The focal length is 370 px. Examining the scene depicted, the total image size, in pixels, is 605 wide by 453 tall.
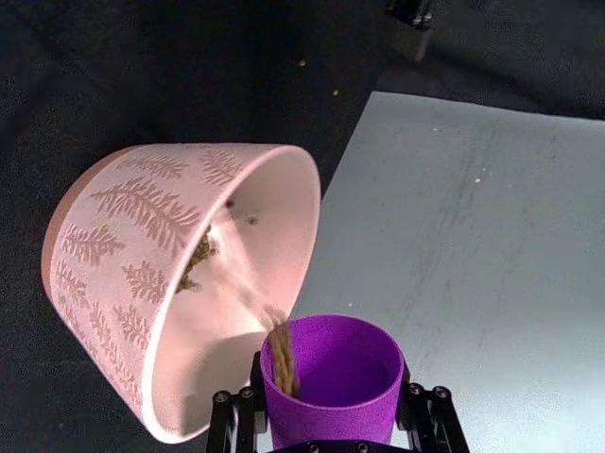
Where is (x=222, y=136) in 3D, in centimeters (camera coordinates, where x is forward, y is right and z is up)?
(24.1, -5.1, 5.9)

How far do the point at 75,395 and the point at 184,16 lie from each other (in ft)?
0.69

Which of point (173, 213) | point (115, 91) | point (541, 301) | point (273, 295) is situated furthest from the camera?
point (541, 301)

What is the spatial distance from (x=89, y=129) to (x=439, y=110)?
0.78 meters

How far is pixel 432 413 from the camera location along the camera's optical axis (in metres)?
0.13

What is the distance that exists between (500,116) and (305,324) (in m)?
0.78

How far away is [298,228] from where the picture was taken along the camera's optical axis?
0.721 ft

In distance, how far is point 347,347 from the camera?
16.1 cm

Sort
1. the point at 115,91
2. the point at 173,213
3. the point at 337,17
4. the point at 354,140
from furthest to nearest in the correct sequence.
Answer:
the point at 354,140 > the point at 337,17 > the point at 115,91 > the point at 173,213

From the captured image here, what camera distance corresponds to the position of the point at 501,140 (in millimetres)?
752

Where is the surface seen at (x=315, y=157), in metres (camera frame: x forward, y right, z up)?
(0.399, 0.014, 0.075)

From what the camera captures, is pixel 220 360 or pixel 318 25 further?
pixel 318 25

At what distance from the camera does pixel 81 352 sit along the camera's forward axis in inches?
7.70

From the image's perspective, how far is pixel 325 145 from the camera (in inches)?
16.22

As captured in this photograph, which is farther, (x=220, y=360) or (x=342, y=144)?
(x=342, y=144)

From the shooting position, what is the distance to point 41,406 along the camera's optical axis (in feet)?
0.61

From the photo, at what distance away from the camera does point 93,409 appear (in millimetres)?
220

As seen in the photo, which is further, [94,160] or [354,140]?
[354,140]

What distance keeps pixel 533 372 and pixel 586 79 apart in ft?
1.69

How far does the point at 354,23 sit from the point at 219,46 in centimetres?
21.6

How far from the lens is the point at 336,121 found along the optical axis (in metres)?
0.41

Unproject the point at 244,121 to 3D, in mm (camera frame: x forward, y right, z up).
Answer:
(258, -40, 74)

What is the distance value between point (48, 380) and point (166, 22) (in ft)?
0.60
